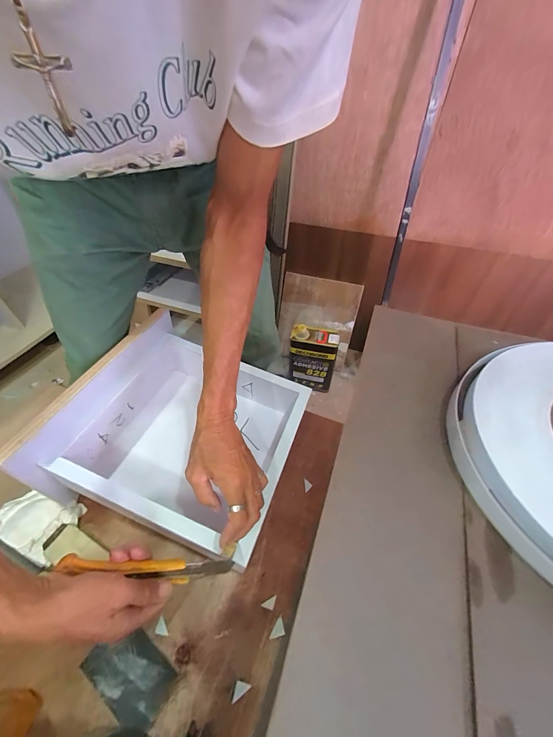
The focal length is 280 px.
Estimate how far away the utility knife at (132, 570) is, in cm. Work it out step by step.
Opposite edges: (53, 566), (229, 571)
Physical span across the line of sight: about 20.1 cm
Span in the image = sqrt((229 - 53)^2 + (571 - 566)^2) = 176 px
Depth = focal length * physical span / span in the image = 280 * 20.1 / 176 = 32.0 cm
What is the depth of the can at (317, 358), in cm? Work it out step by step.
Opposite edges: (314, 327), (314, 391)
Physical span across the line of sight: about 23.9 cm
Span in the image = 391 - 327 = 64 px
Depth = focal length * physical span / span in the image = 280 * 23.9 / 64 = 104.6 cm
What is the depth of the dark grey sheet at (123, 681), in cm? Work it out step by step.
Opposite edges: (95, 646), (150, 729)
Physical span across the line of sight: about 12.6 cm
Span in the image = sqrt((150 - 95)^2 + (729 - 646)^2) = 100 px
Depth = focal length * physical span / span in the image = 280 * 12.6 / 100 = 35.3 cm
